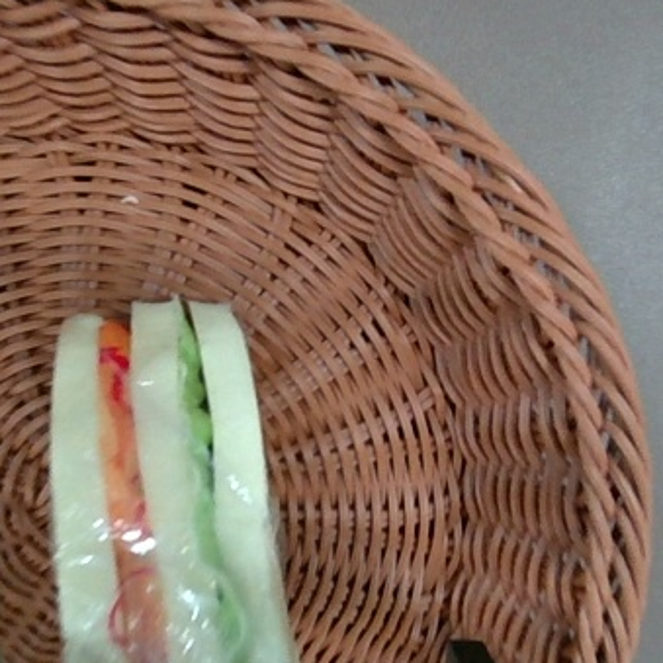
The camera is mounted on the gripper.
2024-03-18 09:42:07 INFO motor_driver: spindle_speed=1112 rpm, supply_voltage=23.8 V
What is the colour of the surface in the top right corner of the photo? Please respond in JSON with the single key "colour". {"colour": "grey"}
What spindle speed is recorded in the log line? 1112 rpm
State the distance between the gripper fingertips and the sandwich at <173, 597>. 19 millimeters, roughly.
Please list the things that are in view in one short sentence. The view contains a wrapped sandwich, a woven basket, a grey surface and a small black object at the bottom edge.
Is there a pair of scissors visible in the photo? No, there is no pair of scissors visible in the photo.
